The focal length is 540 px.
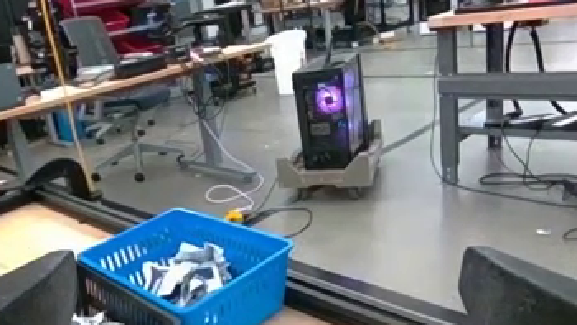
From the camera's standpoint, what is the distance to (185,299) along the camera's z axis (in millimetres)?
407

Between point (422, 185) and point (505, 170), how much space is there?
1.296 ft

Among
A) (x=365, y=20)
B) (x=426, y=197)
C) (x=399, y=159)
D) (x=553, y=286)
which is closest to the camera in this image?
(x=553, y=286)

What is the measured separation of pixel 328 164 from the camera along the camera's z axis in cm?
255.8

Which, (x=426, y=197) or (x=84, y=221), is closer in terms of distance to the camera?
(x=84, y=221)

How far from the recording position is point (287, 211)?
94.01 inches

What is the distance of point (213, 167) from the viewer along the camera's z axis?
2969 millimetres

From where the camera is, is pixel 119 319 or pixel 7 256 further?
pixel 7 256

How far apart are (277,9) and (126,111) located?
4.567 ft

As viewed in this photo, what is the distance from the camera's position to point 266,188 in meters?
2.67

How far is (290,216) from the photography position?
7.706 feet

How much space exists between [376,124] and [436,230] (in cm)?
89.0

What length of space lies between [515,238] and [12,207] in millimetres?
1735

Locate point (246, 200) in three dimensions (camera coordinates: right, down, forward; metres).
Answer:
(-0.208, 0.183, 2.551)

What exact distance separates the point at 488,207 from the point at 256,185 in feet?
3.52

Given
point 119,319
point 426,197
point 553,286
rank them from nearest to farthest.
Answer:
point 553,286
point 119,319
point 426,197

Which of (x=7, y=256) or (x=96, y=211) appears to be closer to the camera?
(x=7, y=256)

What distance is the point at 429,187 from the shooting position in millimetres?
2492

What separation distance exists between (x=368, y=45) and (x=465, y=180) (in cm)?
228.1

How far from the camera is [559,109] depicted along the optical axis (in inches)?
102.62

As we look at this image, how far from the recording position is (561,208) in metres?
2.19

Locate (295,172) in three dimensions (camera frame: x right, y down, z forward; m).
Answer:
(0.025, 0.049, 2.561)

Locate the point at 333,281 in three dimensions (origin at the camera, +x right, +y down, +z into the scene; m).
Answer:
(0.035, 0.098, 0.444)
